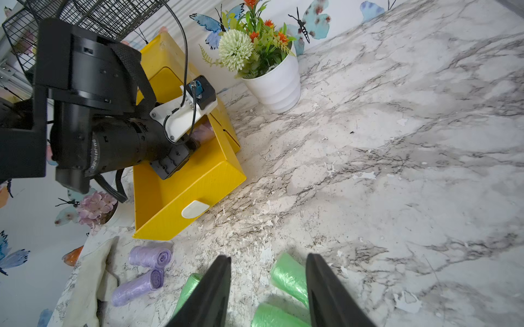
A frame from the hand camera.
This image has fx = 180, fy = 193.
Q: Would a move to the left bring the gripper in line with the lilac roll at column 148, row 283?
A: yes
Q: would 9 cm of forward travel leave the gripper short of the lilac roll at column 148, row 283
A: yes
